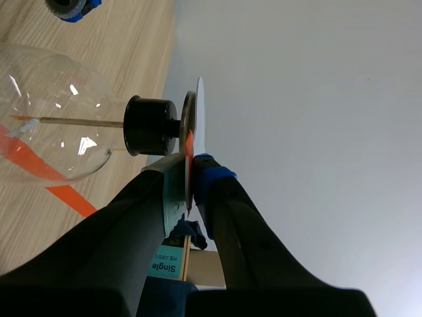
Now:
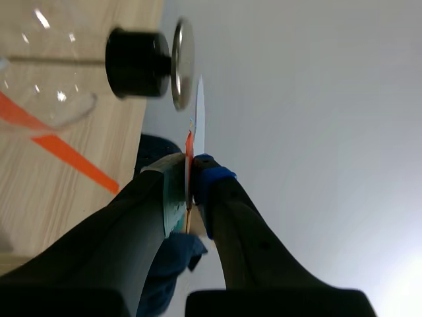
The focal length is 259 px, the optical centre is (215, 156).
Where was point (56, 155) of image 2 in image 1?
[68, 204]
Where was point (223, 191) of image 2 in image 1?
on the gripper
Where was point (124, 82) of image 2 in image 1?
[138, 143]
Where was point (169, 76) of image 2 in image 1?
[176, 137]
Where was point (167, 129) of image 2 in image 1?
hidden
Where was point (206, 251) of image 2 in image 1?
hidden
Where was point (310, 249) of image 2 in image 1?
hidden
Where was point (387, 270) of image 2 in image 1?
out of view
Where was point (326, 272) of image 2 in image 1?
out of view
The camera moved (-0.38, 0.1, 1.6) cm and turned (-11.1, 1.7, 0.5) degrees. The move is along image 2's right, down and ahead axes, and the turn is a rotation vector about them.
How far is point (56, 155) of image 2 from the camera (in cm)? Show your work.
In image 1: (68, 204)
Lens distortion: small
Corrected for the turn = (68, 204) rotated by (11.1, -1.7, -0.5) degrees = (61, 155)
Disparity in x = 61 − 56 = 5 px, too small to triangulate
Estimated depth ≈ 28.0 cm
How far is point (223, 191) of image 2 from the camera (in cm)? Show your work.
In image 1: it moves with the camera, so can't triangulate
Estimated depth ≈ 9.4 cm
